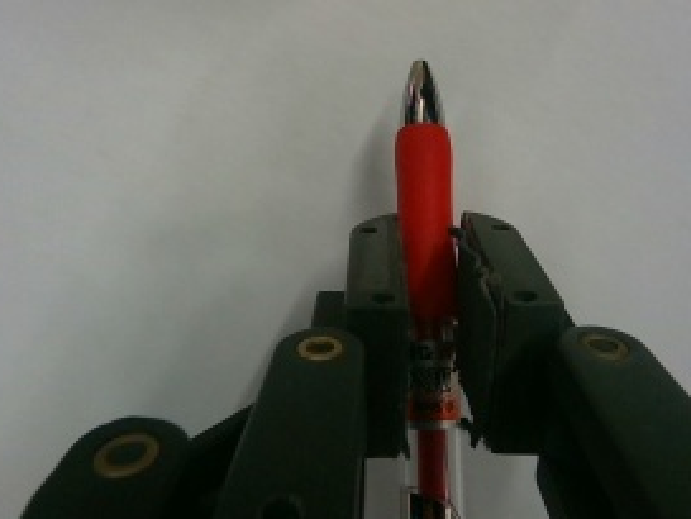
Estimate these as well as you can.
<question>The point at x=628, y=234 and the point at x=530, y=393: which is further from the camera?</question>
<answer>The point at x=628, y=234.</answer>
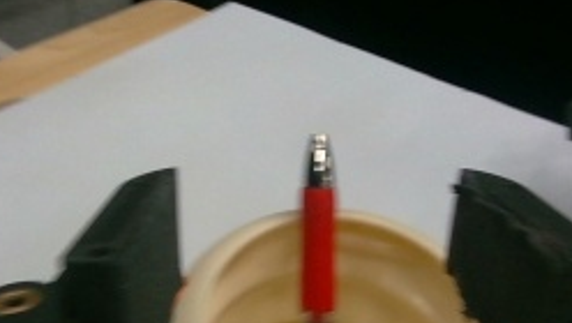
<question>The point at x=377, y=128 and the point at x=374, y=282: which is further from the camera?</question>
<answer>The point at x=377, y=128.</answer>
